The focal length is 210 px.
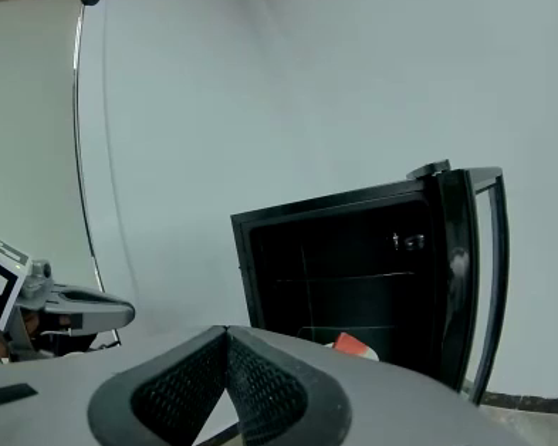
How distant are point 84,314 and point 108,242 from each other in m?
0.51

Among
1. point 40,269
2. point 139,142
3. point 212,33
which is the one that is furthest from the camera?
point 212,33

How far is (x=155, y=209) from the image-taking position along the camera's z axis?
66.5cm

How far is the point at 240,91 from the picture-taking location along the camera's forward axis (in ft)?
3.12

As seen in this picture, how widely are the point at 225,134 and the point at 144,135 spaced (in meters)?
0.35

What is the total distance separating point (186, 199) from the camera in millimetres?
747

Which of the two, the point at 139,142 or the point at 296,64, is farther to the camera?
the point at 296,64

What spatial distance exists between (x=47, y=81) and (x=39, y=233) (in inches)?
24.03

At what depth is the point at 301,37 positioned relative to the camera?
979 millimetres

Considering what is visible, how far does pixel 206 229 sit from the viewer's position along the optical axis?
0.80 meters

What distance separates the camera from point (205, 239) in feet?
2.59

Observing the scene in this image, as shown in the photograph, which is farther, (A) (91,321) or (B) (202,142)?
(B) (202,142)

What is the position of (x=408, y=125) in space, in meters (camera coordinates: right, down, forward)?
(0.533, -0.381, 0.797)

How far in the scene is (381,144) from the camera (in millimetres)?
889

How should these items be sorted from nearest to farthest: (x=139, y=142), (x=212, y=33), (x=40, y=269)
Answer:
(x=40, y=269) → (x=139, y=142) → (x=212, y=33)

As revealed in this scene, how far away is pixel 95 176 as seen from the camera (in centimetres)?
52.1

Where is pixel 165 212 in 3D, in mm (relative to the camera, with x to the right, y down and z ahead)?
(-402, -40, 690)

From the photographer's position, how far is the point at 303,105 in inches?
42.93

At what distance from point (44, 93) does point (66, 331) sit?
934mm

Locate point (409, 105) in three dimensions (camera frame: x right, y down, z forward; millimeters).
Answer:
(540, -455, 771)

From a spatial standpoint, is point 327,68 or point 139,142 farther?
point 327,68

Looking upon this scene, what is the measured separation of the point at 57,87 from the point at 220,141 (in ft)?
2.37

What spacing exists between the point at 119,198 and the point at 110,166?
115 mm
